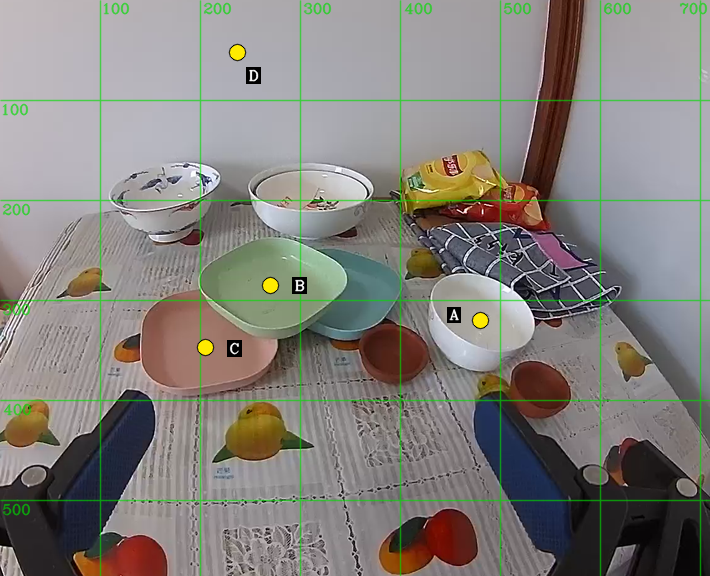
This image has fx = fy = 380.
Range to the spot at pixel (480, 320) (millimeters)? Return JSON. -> {"answer_mm": 435}
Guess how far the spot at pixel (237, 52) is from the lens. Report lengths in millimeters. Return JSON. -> {"answer_mm": 530}
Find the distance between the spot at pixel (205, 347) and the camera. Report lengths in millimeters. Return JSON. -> {"answer_mm": 382}
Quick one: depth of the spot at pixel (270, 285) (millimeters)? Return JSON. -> {"answer_mm": 431}
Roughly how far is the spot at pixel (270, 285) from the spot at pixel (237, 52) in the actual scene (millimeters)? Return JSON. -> {"answer_mm": 416}
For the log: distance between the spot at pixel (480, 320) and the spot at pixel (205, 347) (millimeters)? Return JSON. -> {"answer_mm": 311}
